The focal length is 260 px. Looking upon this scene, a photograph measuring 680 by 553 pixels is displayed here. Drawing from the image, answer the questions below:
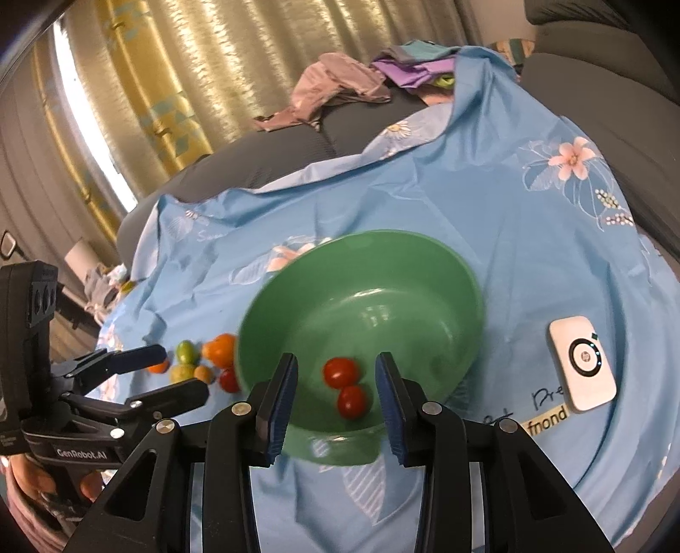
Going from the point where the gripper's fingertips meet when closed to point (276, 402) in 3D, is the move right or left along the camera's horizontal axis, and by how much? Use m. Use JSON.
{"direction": "left", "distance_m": 0.022}

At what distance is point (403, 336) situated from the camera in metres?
0.252

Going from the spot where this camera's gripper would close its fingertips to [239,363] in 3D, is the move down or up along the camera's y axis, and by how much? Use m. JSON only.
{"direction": "down", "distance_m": 0.021}

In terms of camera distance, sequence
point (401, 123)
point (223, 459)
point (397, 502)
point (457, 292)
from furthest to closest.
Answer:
point (401, 123)
point (457, 292)
point (397, 502)
point (223, 459)

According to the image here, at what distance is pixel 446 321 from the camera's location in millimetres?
233

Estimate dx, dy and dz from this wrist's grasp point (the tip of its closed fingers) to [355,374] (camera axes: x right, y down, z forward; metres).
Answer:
(0.014, 0.037, 0.095)

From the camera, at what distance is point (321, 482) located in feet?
0.572

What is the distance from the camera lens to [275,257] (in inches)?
15.19

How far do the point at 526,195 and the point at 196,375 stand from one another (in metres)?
0.595

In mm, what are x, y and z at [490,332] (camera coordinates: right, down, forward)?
(149, 40, 224)

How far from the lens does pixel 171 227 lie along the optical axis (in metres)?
0.606

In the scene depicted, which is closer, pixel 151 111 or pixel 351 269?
pixel 351 269

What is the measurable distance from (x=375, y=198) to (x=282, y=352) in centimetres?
32.0

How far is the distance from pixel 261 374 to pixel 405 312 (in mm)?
156

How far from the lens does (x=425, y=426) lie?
0.072 meters

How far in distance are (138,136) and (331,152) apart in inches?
37.31

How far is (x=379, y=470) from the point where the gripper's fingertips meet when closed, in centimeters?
11.6

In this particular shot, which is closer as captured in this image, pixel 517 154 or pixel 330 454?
pixel 330 454

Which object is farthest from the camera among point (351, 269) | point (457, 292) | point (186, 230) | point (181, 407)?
point (186, 230)

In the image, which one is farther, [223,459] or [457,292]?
[457,292]

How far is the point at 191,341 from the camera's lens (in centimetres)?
37.4

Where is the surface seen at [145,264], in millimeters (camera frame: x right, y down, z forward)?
(-603, -84, 651)

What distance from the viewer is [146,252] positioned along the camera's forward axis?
2.080 ft

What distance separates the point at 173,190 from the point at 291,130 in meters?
0.372

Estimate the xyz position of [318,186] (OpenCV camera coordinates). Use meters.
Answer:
(-0.050, -0.256, 0.602)

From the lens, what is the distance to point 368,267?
11.23 inches

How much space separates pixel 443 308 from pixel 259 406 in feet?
0.670
